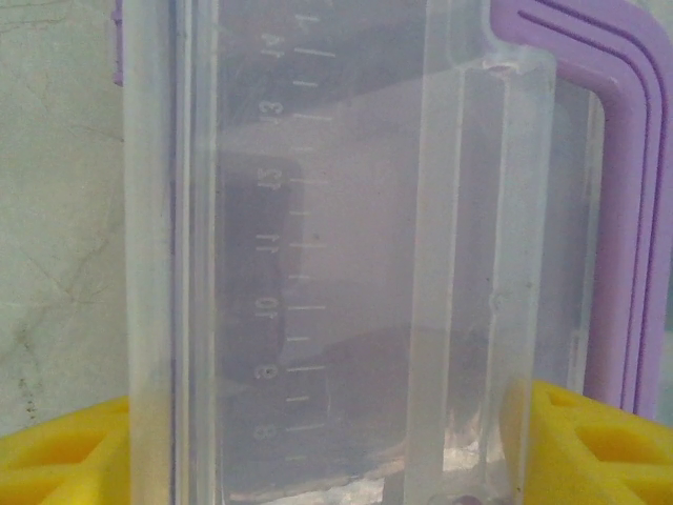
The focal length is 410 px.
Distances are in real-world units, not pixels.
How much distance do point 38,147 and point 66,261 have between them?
0.045m

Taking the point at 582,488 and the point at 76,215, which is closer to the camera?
the point at 582,488

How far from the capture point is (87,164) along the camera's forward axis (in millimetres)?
164

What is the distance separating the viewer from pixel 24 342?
0.531ft

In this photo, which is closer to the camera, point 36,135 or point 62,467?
point 62,467

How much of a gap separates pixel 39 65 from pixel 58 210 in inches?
2.18

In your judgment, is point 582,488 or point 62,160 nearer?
point 582,488

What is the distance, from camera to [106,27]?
0.533ft

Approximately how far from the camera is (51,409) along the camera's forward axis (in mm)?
167

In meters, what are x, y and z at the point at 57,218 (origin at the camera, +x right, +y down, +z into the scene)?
(-0.108, -0.014, 0.162)

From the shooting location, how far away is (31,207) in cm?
15.9

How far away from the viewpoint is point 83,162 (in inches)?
6.44

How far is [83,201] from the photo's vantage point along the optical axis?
0.540 feet

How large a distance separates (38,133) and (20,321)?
0.074 m

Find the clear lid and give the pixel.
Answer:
[315, 263]

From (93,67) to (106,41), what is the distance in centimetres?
1.2

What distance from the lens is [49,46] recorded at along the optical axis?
0.157m

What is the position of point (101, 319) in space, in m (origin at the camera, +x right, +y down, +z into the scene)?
(-0.095, 0.027, 0.170)
